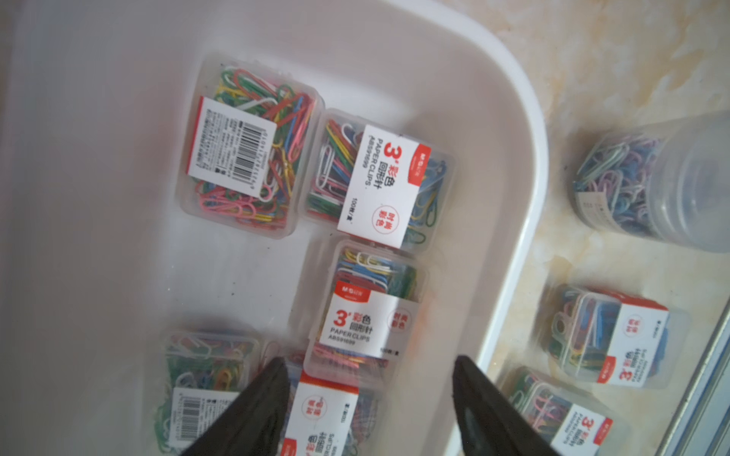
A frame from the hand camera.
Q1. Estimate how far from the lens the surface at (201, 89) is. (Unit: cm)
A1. Close to 12.8 cm.

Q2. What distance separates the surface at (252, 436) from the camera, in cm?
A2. Somewhere near 7.0 cm.

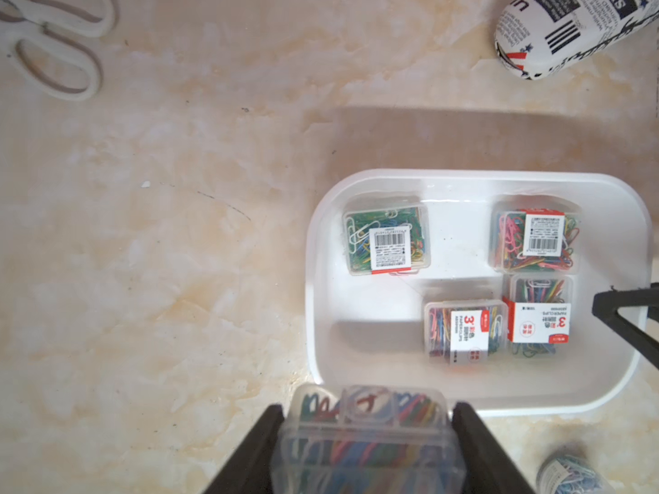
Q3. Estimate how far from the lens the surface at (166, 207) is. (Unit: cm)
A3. Close to 27.3 cm.

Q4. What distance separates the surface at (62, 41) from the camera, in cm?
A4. Somewhere near 26.0 cm.

